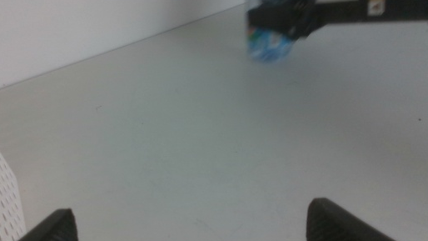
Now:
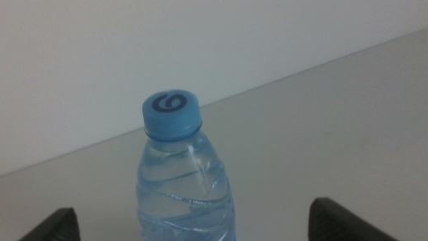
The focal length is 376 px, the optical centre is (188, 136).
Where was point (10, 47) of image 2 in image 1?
out of view
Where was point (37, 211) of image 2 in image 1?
[99, 92]
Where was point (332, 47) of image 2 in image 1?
out of view
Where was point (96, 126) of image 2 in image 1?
[132, 30]
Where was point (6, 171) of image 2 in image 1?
[70, 65]
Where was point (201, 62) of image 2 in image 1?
out of view
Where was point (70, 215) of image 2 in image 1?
on the gripper
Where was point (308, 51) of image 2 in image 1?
out of view
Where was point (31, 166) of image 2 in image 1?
[87, 61]
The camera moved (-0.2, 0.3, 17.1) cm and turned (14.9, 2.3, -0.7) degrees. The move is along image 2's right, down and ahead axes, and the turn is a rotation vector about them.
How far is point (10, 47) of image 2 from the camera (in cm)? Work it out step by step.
Same point in image 1: out of view, so can't triangulate
Depth ≈ 36.9 cm
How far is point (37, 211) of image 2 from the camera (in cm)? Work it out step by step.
Same point in image 1: (99, 92)
Lens distortion: small
Corrected for the turn = (99, 92) rotated by (-14.9, -2.3, 0.7) degrees = (82, 189)
Disparity in x = 82 - 37 = 45 px
Pixels from centre = 82 - 188 = -106 px
Depth = (focal length · move right - pixels from centre · move ahead) / disparity = (376 · (-0.2) - (-106) · 17.1) / 45 = (-75.2 - (-1812.6)) / 45 = 1737.4 / 45 = 38.6 cm
